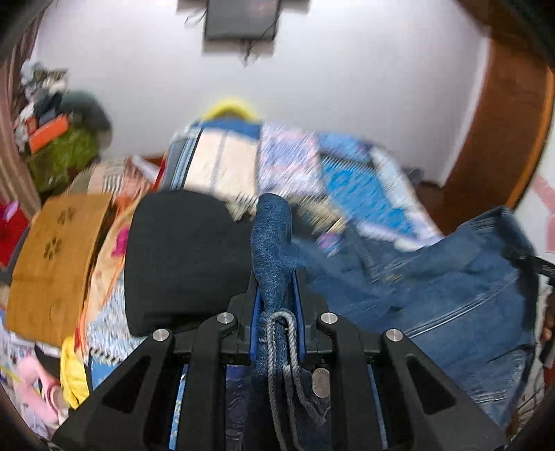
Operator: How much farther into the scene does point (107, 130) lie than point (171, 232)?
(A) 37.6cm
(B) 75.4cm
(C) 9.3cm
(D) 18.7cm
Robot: (B)
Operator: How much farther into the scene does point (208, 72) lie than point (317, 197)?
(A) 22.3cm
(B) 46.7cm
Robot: (B)
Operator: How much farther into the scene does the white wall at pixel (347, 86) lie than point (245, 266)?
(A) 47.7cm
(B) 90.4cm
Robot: (B)
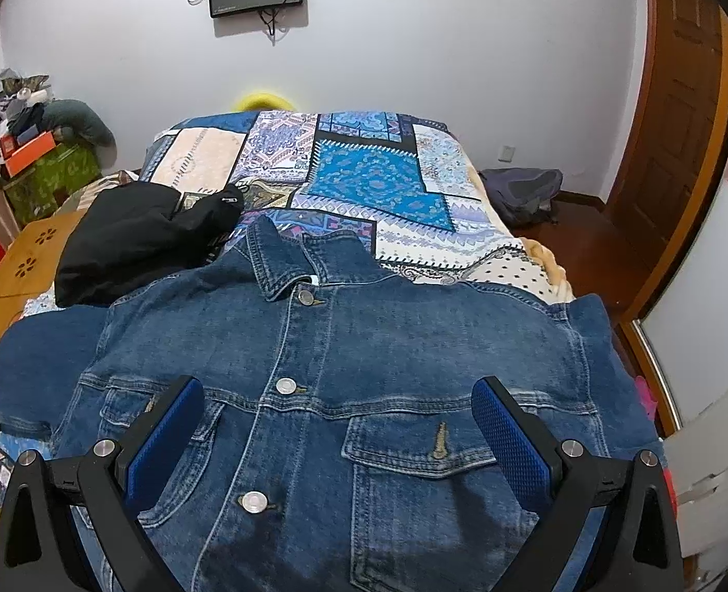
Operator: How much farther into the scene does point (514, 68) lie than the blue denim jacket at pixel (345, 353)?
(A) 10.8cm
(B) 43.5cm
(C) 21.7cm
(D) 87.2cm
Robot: (D)
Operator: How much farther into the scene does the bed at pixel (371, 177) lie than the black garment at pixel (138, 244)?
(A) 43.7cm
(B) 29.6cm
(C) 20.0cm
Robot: (B)
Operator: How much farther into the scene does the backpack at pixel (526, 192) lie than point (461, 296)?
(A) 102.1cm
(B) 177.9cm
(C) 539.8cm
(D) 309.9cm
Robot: (A)
